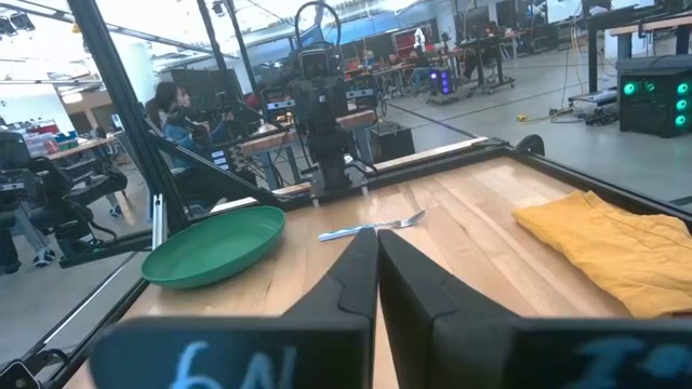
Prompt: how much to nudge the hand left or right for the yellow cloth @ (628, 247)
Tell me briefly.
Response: Approximately 11.1 inches to the right.

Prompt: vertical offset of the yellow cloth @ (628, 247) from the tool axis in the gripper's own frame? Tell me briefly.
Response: You'd move 4.8 inches down.

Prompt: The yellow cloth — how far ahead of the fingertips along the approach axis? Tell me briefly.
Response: 8.7 inches ahead.

